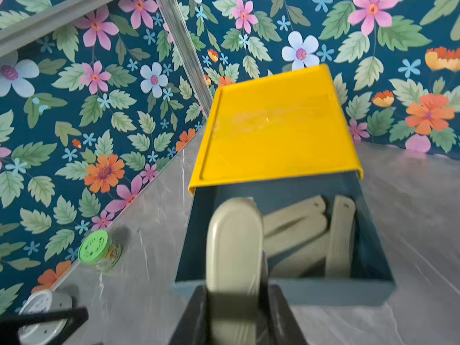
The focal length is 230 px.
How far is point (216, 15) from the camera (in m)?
0.543
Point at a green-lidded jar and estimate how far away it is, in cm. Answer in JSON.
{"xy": [99, 253], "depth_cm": 47.0}
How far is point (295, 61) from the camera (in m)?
0.504
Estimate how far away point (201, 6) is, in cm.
55.3
